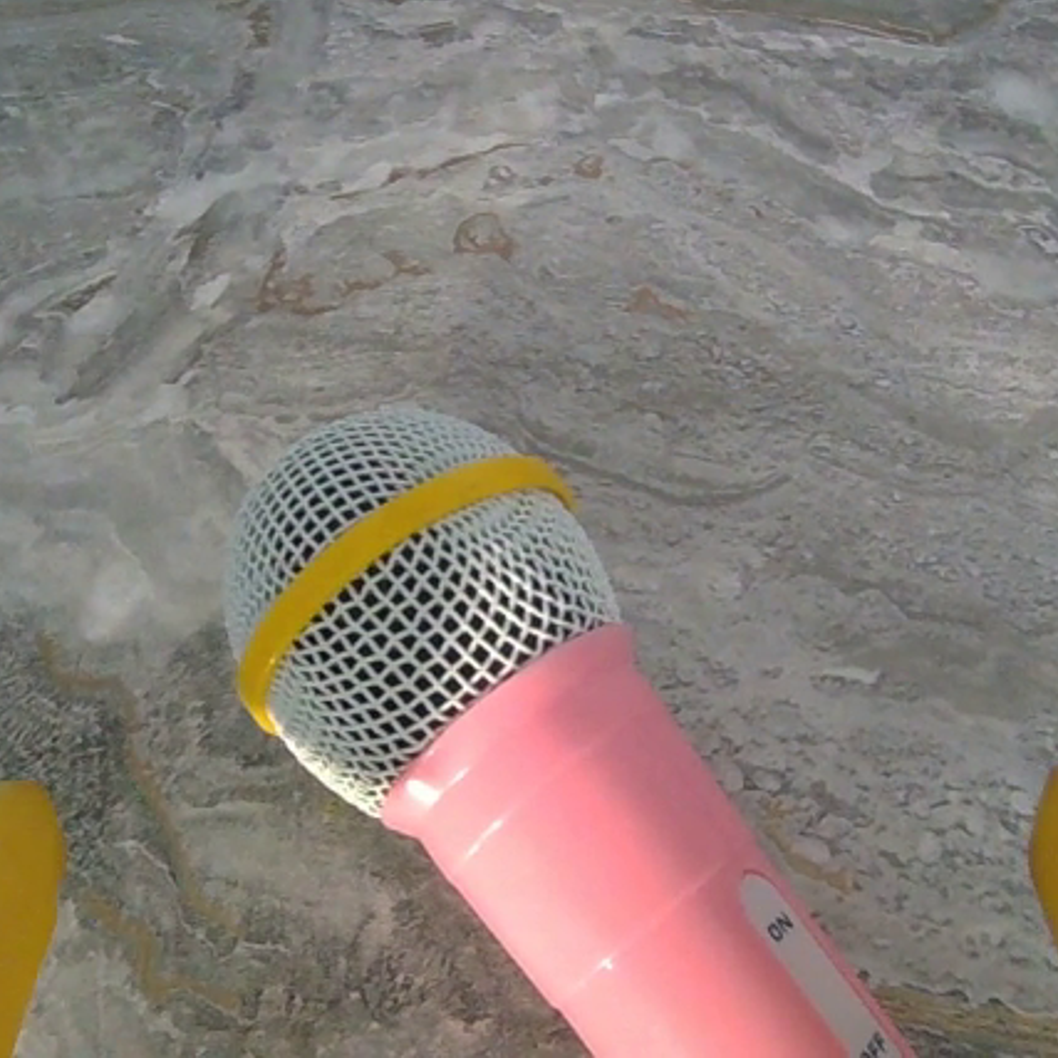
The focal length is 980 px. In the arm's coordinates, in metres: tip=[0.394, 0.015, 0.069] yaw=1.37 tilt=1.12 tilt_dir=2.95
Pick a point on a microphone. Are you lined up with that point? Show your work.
Microphone: pixel (427, 635)
Going straight down, the gripper lands at: (542, 881)
Offset right in the image ~ -0.012 m
Offset up in the image ~ 0.024 m
Image right, in the arm's axes = (cos(yaw), sin(yaw)) = (cos(1.37), sin(1.37)) = (0.199, 0.980)
Image up, in the arm's axes = (-sin(yaw), cos(yaw)) = (-0.980, 0.199)
Move = offset right * image right + offset up * image up = -0.012 * (0.199, 0.980) + 0.024 * (-0.980, 0.199) = (-0.026, -0.007) m
New position = tip + move = (0.394, 0.015) + (-0.026, -0.007) = (0.368, 0.008) m
Length of the move = sqrt((-0.026)**2 + (-0.007)**2) = 0.027 m
Lined up (within 0.02 m)? 0.027 >= 0.02, so no
